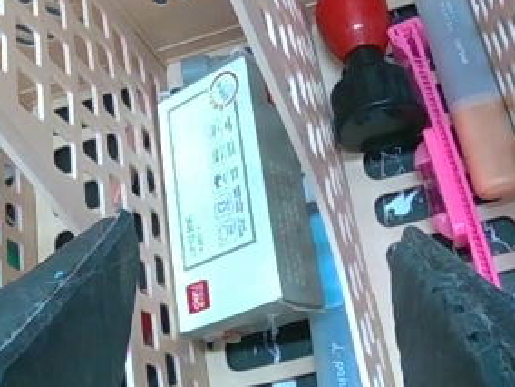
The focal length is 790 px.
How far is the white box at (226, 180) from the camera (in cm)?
34.6
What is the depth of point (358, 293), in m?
0.294
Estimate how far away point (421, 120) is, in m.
0.348
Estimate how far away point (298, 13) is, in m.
0.349
